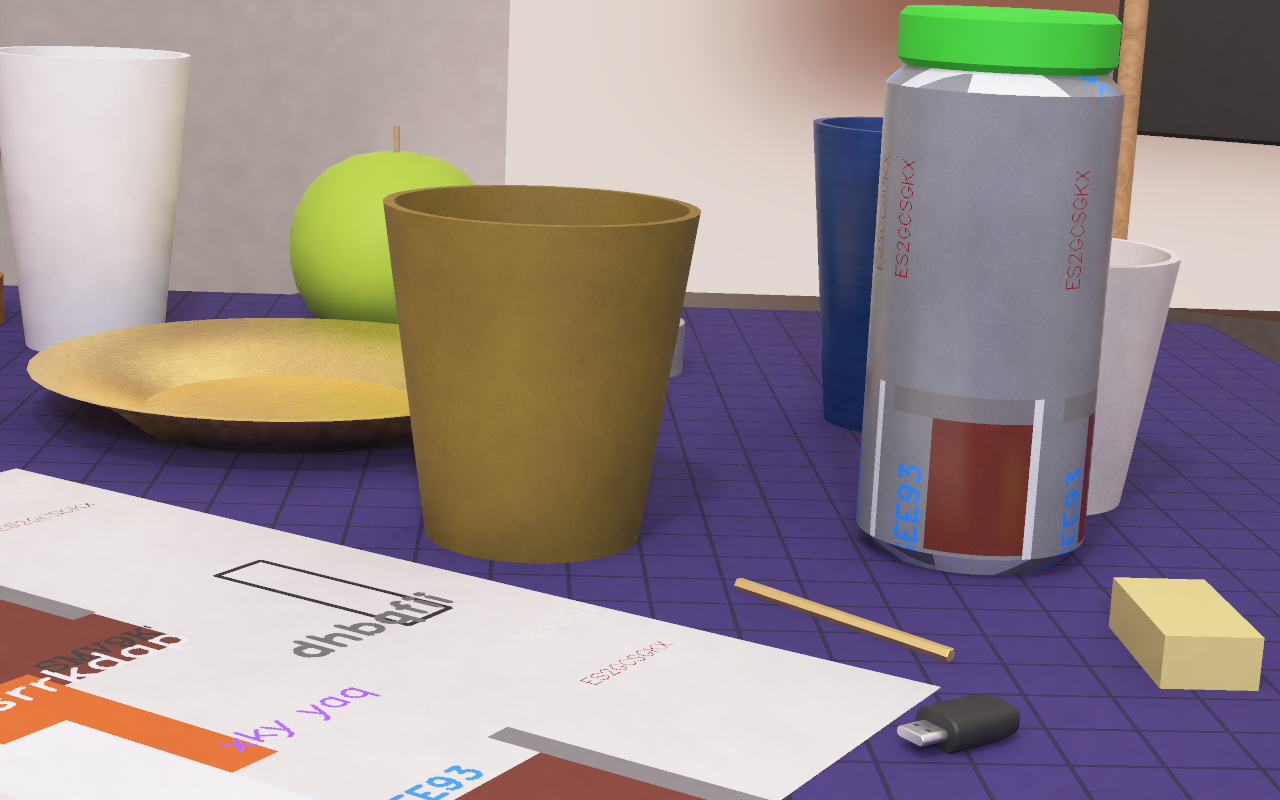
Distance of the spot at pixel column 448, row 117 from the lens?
543.0cm
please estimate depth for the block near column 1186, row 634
46.7cm
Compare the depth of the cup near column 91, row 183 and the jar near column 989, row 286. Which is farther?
the cup
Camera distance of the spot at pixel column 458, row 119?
547.6cm
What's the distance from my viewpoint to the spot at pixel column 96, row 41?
418.8cm
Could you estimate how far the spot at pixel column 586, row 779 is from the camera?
40.4cm
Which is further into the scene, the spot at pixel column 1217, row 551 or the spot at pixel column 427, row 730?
the spot at pixel column 1217, row 551
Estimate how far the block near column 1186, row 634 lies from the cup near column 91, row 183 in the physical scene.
45.2cm
